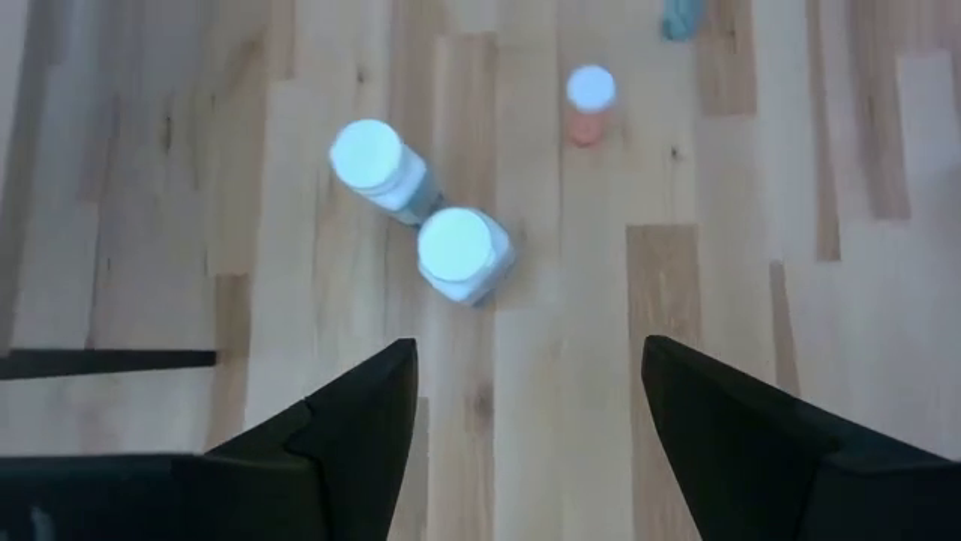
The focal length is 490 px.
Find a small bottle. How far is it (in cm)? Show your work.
Position in the image: (592, 89)
Opposite edges: (571, 105), (611, 105)
Apparent size = 611 - 571 = 40 px
True size: about 2.3 cm
Distance = focal length * true size / apparent size = 490 * 2.3 / 40 = 28.2 cm
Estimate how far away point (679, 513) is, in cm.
29.9
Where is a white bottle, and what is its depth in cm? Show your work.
Position in the image: (382, 170)
Opposite edges: (363, 195), (410, 148)
Apparent size = sqrt((410 - 363)^2 + (195 - 148)^2) = 66 px
True size: about 3.6 cm
Distance = focal length * true size / apparent size = 490 * 3.6 / 66 = 26.7 cm
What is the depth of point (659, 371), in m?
0.096
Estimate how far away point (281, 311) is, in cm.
34.6
